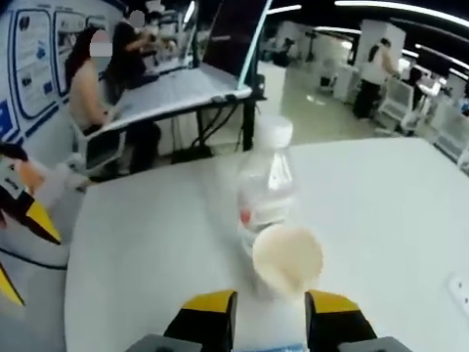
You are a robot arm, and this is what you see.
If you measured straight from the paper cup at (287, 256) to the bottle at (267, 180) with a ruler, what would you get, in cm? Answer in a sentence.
As the crow flies, the paper cup at (287, 256) to the bottle at (267, 180) is 7.3 centimetres.
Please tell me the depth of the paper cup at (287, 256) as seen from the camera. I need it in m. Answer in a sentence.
The range from the camera to the paper cup at (287, 256) is 0.186 metres.
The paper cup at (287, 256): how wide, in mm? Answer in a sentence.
To grasp the paper cup at (287, 256), the gripper must open about 65 millimetres.
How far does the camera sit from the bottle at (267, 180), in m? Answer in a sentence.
From the viewpoint of this photo, the bottle at (267, 180) is 0.177 metres away.
